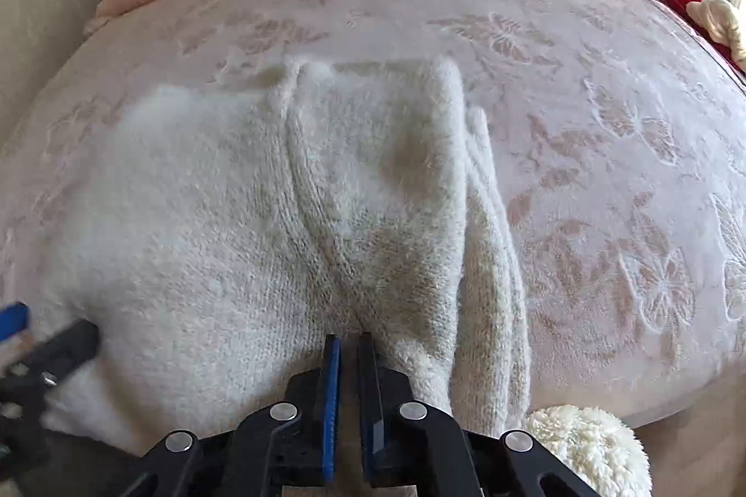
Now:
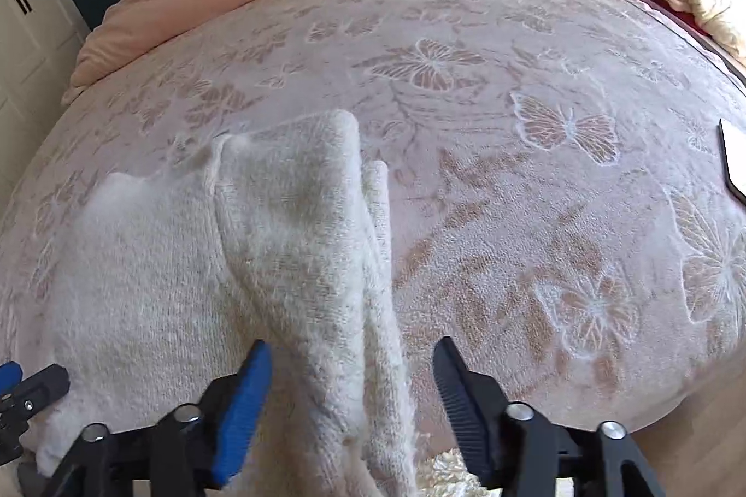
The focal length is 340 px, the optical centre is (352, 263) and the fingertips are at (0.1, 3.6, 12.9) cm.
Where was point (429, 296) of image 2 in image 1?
[531, 249]
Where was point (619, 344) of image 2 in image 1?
[679, 324]
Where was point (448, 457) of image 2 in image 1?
[544, 416]
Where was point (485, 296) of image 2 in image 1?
[581, 258]
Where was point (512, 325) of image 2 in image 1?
[603, 288]
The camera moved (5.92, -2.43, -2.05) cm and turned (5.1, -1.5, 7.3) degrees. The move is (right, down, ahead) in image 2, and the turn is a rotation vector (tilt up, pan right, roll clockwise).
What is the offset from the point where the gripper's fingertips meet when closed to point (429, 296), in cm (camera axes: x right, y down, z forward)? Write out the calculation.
Same point in image 1: (531, 249)
Lens distortion: too large to triangulate
Estimated depth ≈ 18.7 cm
Right of the camera = (x - centre x) * depth / focal length = (429 - 352) * 18.7 / 340 = 4.2 cm
Down from the camera = (y - centre y) * depth / focal length = (296 - 263) * 18.7 / 340 = 1.8 cm
From the fingertips = (right, down, depth) - fingertips = (4.2, 1.8, 18.7) - (0.1, 3.6, 12.9) = (4.1, -1.8, 5.8) cm
Is that point where the fingertips would close? no
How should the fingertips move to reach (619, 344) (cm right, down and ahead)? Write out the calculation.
Same point in image 1: (679, 324)
Lens distortion: too large to triangulate
Estimated depth ≈ 14.6 cm
Right of the camera ≈ 15.4 cm
Down from the camera ≈ 4.7 cm
From the fingertips = (right, down, depth) - fingertips = (15.4, 4.7, 14.6) - (0.1, 3.6, 12.9) = (15.3, 1.1, 1.7) cm
Is that point where the fingertips would close? no
